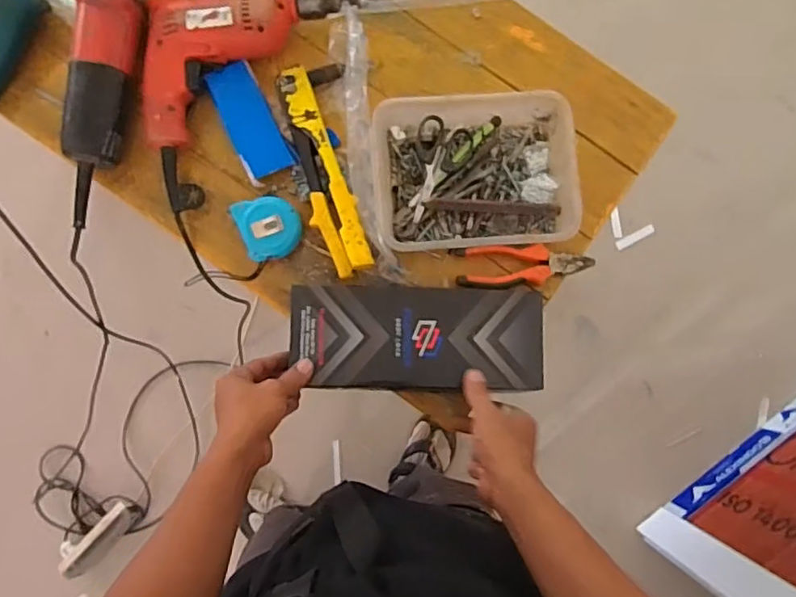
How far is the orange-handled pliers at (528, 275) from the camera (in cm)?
68.3
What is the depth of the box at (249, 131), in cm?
67.6
